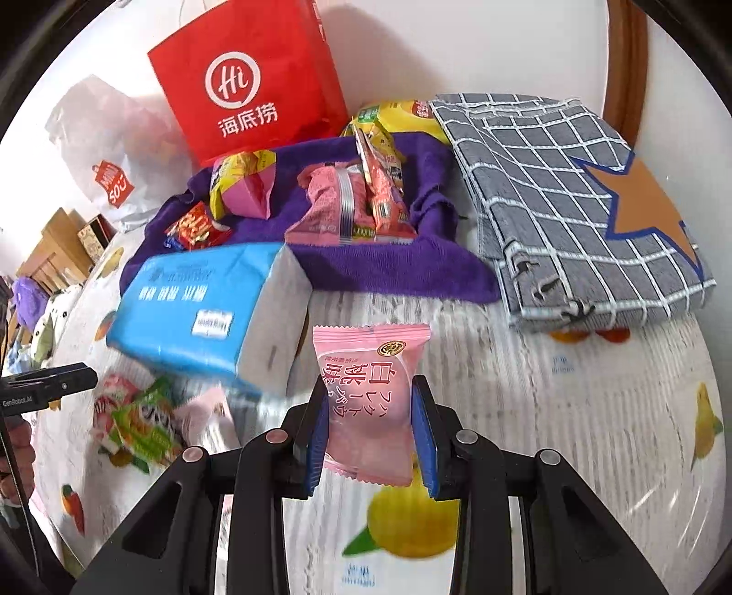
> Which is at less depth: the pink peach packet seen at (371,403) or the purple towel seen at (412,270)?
The pink peach packet, I think.
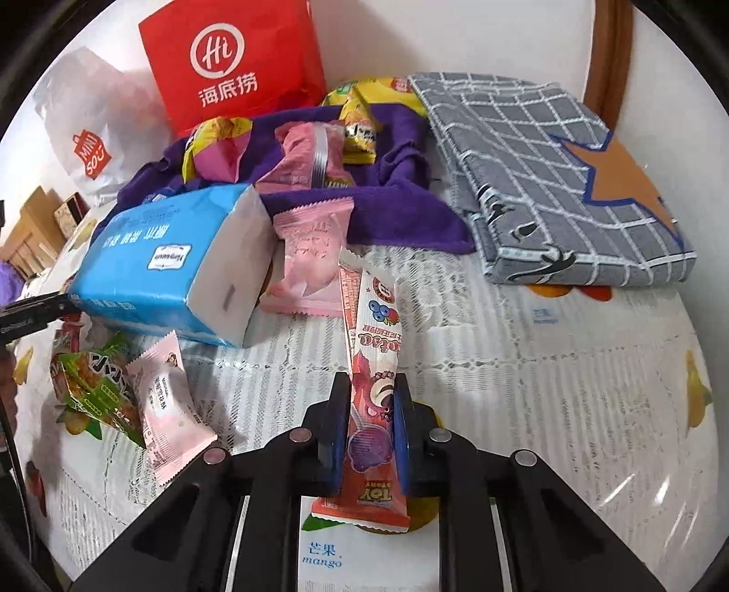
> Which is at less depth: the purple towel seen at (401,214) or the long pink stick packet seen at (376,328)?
The long pink stick packet, I think.
